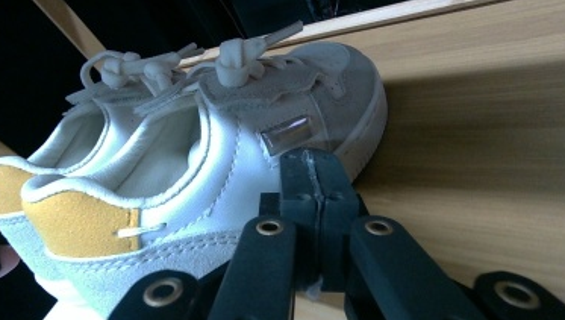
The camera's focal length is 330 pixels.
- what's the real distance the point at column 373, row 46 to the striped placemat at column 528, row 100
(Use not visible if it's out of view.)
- not visible
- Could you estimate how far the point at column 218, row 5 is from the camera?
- 145.0 centimetres.
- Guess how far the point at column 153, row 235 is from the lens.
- 10.9 centimetres.
